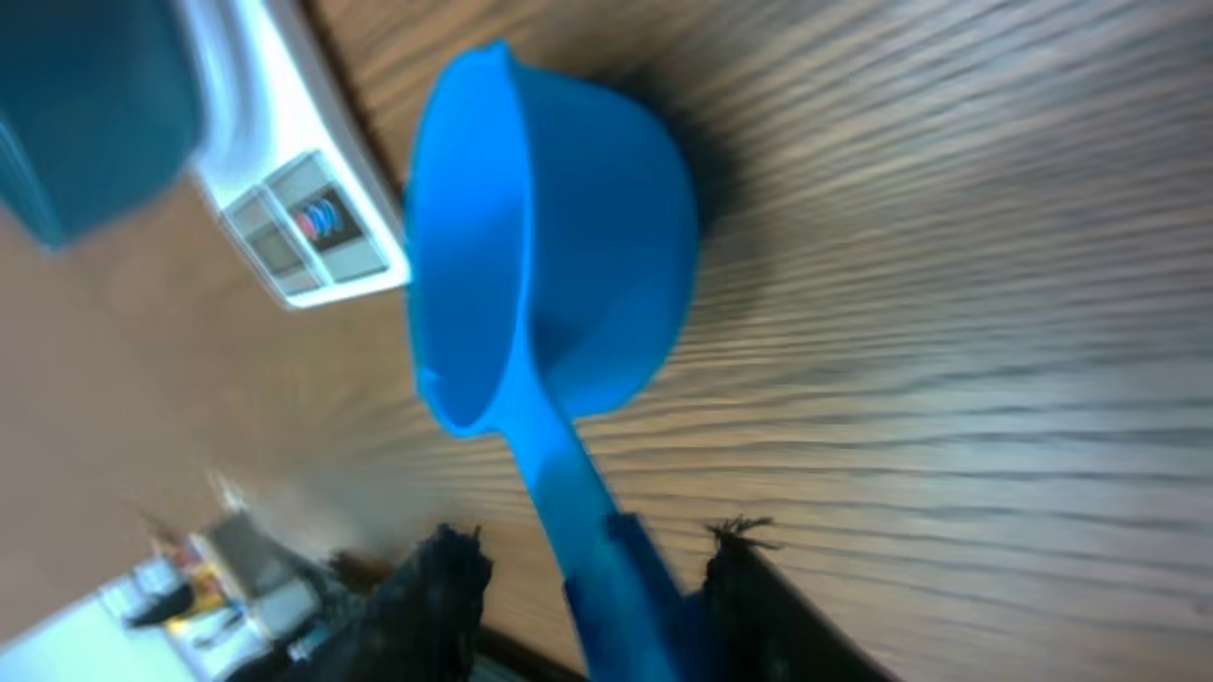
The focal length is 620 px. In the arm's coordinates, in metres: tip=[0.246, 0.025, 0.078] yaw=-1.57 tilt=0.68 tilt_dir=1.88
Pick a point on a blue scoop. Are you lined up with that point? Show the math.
Blue scoop: pixel (554, 226)
Going straight down, the gripper lands at: (823, 311)
Error right in the picture ≈ -0.033 m
Error up in the picture ≈ 0.037 m
Picture right, in the arm's axes = (cos(yaw), sin(yaw)) = (cos(-1.57), sin(-1.57)) = (0.001, -1.000)
Picture up, in the arm's axes = (-sin(yaw), cos(yaw)) = (1.000, 0.001)
Move = error right × picture right + error up × picture up = -0.033 × (0.001, -1.000) + 0.037 × (1.000, 0.001) = (0.037, 0.033) m
New position = tip + move = (0.246, 0.025) + (0.037, 0.033) = (0.283, 0.058) m
Length of the move = √(0.037² + 0.033²) = 0.050 m
Lined up (within 0.02 m)? 0.050 ≥ 0.02, so no
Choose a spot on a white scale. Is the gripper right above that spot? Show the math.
White scale: pixel (306, 201)
Going straight down, the gripper lands at: (823, 311)
Error right in the picture ≈ -0.220 m
Error up in the picture ≈ -0.022 m (as if seen from straight overhead; perspective puts the point's pixel above the landing spot)
Picture right, in the arm's axes = (cos(yaw), sin(yaw)) = (cos(-1.57), sin(-1.57)) = (0.001, -1.000)
Picture up, in the arm's axes = (-sin(yaw), cos(yaw)) = (1.000, 0.001)
Move = error right × picture right + error up × picture up = -0.220 × (0.001, -1.000) + (-0.022) × (1.000, 0.001) = (-0.022, 0.220) m
New position = tip + move = (0.246, 0.025) + (-0.022, 0.220) = (0.224, 0.245) m
Length of the move = √((-0.022)² + 0.220²) = 0.221 m
Lined up (within 0.02 m)? 0.221 ≥ 0.02, so no
